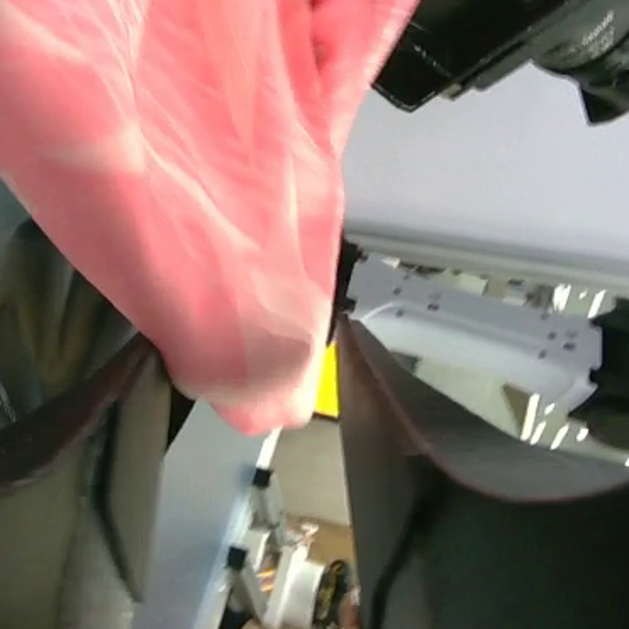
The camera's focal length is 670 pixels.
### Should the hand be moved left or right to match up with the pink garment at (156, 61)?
Easy: left.

